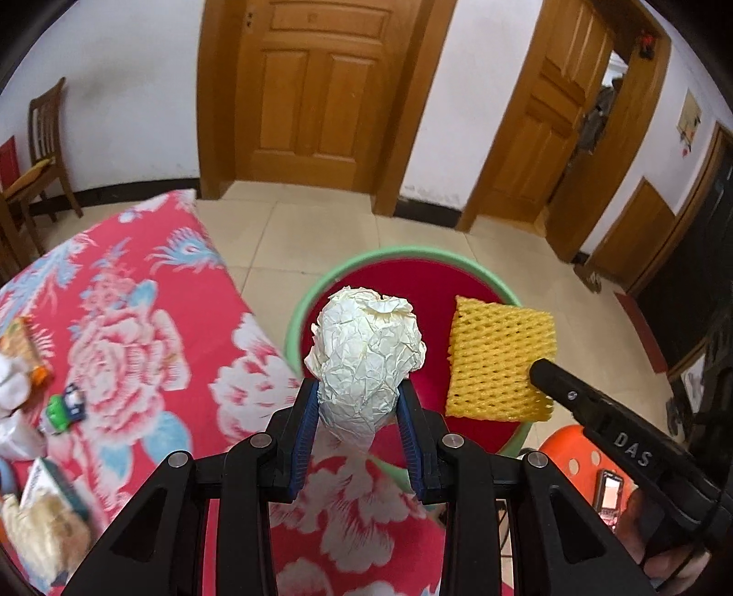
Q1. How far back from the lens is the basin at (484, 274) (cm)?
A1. 29.0 centimetres

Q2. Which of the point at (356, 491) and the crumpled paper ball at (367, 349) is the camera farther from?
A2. the point at (356, 491)

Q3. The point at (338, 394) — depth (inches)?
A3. 4.1 inches

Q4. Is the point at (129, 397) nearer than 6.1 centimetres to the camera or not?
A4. no

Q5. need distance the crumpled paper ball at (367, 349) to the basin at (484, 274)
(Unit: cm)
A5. 23.4 centimetres

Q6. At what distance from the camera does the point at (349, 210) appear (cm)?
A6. 132.9 centimetres

